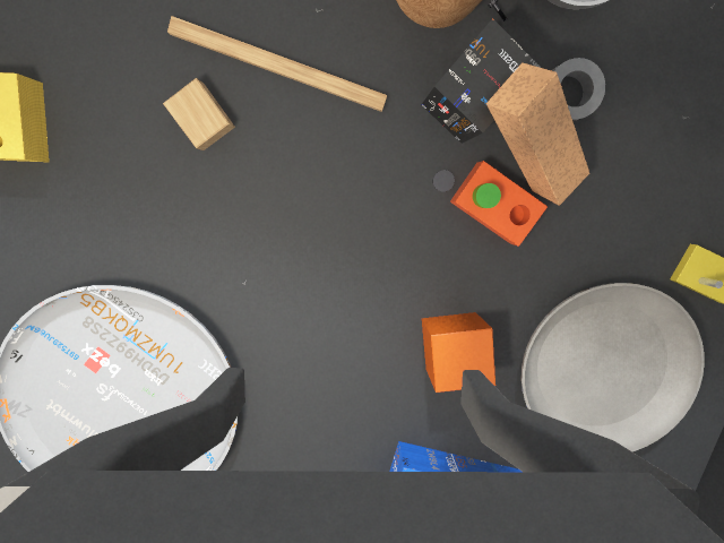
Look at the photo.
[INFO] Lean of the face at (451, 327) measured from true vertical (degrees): 1
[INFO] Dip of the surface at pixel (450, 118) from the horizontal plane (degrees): 90
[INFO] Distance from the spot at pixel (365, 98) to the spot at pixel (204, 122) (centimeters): 15
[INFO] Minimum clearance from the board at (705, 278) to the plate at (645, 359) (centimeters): 2
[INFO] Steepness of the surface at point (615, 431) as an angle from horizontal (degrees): 27
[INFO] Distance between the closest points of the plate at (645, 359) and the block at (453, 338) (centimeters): 4
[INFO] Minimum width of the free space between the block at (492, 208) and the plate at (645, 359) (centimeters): 7
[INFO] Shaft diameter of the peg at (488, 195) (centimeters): 2
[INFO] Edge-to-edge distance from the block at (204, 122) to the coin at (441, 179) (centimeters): 20
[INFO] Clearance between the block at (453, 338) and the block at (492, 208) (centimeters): 8
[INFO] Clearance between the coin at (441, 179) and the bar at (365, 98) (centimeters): 8
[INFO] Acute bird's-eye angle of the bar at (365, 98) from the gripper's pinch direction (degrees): 18
